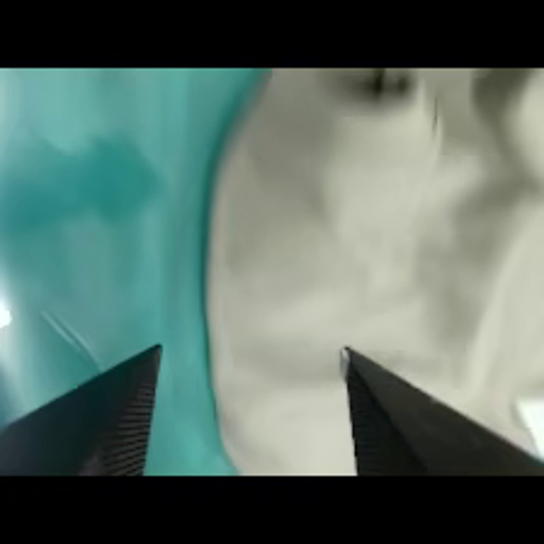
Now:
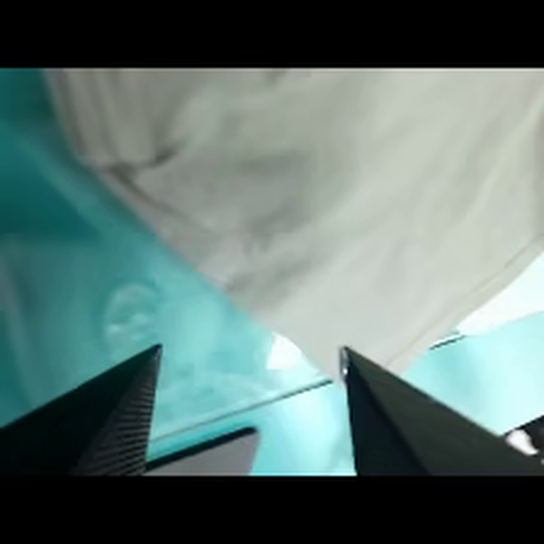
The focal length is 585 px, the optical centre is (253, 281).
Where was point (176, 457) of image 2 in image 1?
out of view
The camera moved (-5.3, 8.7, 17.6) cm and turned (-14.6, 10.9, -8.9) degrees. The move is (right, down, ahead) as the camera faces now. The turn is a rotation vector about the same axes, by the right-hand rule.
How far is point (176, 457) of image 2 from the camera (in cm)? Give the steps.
Match in image 1: out of view, so can't triangulate
Depth ~ 29.4 cm
